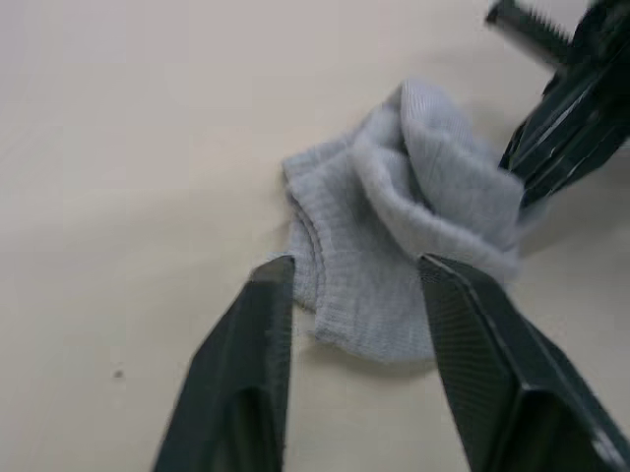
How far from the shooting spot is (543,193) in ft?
0.479

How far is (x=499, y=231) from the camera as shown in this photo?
139 mm

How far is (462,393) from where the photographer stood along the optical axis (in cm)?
7.1

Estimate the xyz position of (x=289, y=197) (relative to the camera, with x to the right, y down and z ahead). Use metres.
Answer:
(-0.012, -0.017, 0.178)

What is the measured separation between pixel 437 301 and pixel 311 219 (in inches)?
3.40

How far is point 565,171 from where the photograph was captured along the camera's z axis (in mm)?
140

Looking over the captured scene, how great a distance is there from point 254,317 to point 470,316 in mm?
38

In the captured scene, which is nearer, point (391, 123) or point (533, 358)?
point (533, 358)

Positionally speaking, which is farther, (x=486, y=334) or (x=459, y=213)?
(x=459, y=213)

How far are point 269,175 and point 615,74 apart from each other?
0.143 meters

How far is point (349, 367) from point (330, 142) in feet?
0.368

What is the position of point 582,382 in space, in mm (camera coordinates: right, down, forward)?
(42, 23, 60)

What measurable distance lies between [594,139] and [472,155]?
0.148ft

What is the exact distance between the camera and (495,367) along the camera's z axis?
0.061 meters

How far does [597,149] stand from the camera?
14.0 centimetres

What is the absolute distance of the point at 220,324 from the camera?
0.071m

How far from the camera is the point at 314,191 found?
172mm

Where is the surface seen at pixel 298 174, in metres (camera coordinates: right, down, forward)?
(-0.008, -0.029, 0.187)

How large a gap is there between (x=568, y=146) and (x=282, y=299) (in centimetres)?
12.4

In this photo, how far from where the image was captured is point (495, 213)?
13.7 centimetres

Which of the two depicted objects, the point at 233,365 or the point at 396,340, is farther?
the point at 396,340
